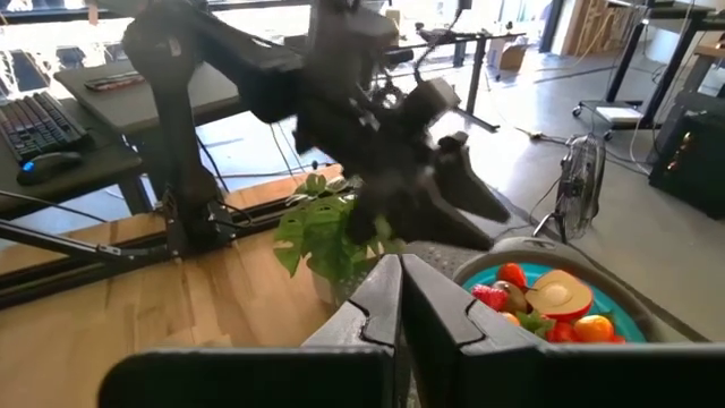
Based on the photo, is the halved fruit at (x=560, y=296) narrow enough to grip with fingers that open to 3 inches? yes
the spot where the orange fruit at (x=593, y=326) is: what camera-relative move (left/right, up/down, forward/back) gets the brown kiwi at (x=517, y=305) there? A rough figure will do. right 2 inches; down 0 inches; back 1 inch
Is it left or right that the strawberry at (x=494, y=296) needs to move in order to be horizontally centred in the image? left
